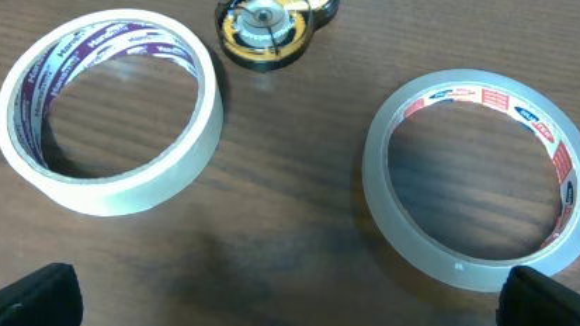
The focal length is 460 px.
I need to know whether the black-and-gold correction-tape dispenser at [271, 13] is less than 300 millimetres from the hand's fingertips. yep
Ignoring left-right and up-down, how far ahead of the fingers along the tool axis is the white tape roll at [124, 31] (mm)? About 141 millimetres along the axis.
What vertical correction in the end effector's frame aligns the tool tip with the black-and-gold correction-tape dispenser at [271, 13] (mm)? The up/down move of the end effector in its own frame that lines it up with the black-and-gold correction-tape dispenser at [271, 13] is 25 millimetres up.
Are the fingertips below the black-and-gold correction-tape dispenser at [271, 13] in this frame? Yep.
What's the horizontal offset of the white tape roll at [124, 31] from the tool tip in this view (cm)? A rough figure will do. For the white tape roll at [124, 31]: 8 centimetres to the left.
